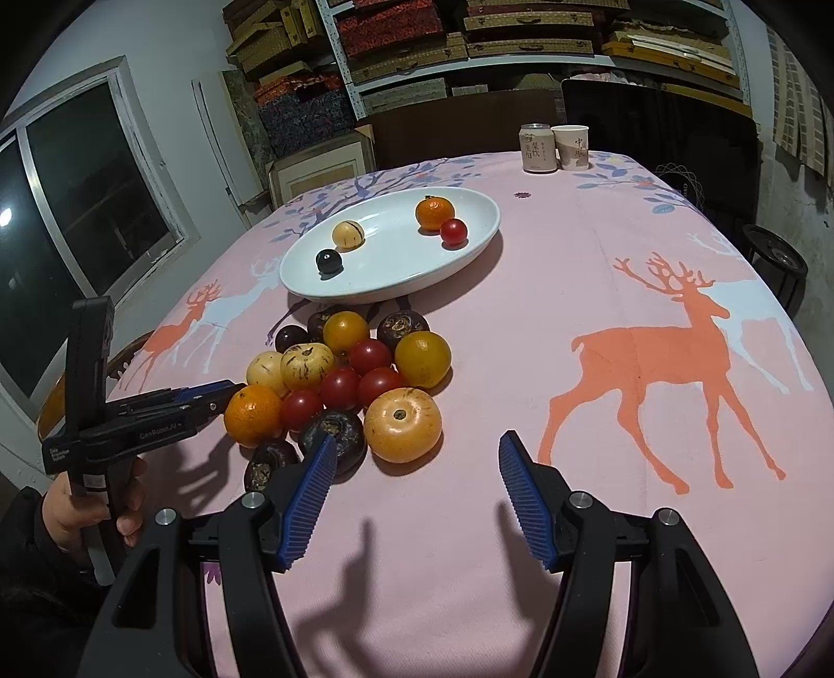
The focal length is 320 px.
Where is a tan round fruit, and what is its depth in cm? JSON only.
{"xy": [305, 363], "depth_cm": 21.4}
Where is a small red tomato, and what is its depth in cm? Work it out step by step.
Position in the image: (380, 379)
Edges: (358, 394), (397, 372)
Span in pixels = sqrt((397 - 358)^2 + (394 - 372)^2) = 45 px
Physical span: about 2.9 cm
Distance from the camera = focal length * physical span / span in pixels = 320 * 2.9 / 45 = 20.6 cm
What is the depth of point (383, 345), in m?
0.22
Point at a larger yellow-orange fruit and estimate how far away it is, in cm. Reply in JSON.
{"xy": [253, 413], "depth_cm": 19.3}
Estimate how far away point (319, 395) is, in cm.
21.4
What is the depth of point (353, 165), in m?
1.31
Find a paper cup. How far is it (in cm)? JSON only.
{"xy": [572, 137], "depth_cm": 41.9}
